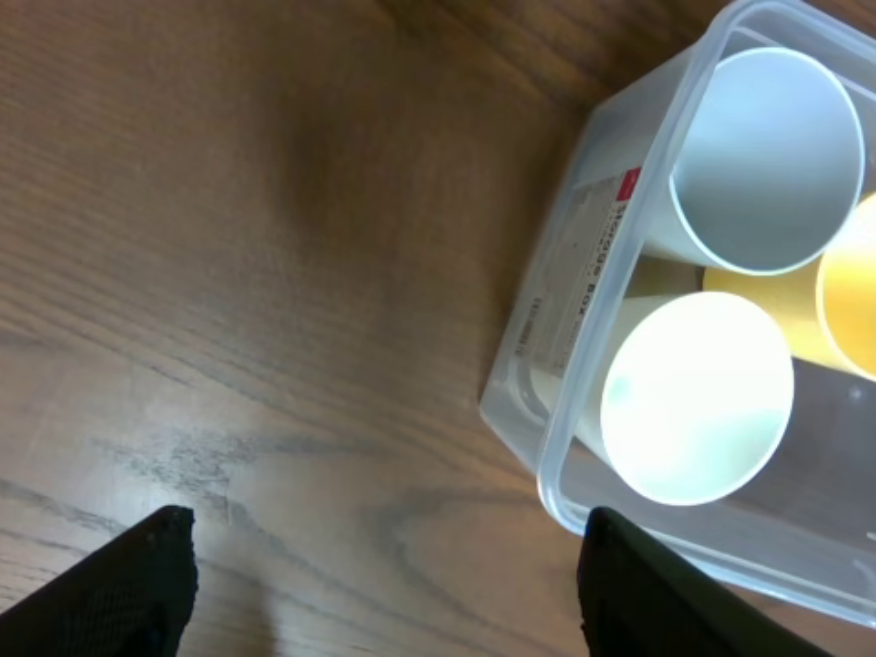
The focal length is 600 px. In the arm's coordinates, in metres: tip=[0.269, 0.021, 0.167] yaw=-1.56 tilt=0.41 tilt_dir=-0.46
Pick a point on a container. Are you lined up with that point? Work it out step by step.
Container: at (579, 238)
Where the gripper would land: (300, 369)
Gap right in the image ≈ 0.114 m
Gap up in the image ≈ 0.060 m
Image right, in the arm's axes = (cos(yaw), sin(yaw)) = (cos(-1.56), sin(-1.56)) = (0.011, -1.000)
Image up, in the arm's axes = (-sin(yaw), cos(yaw)) = (1.000, 0.011)
Move = gap right × image right + gap up × image up = 0.114 × (0.011, -1.000) + 0.060 × (1.000, 0.011) = (0.061, -0.113) m
New position = tip + move = (0.269, 0.021) + (0.061, -0.113) = (0.330, -0.092) m
Distance to move = √(0.061² + (-0.113)²) = 0.128 m
Lined up (within 0.02 m)? 0.128 ≥ 0.02, so no
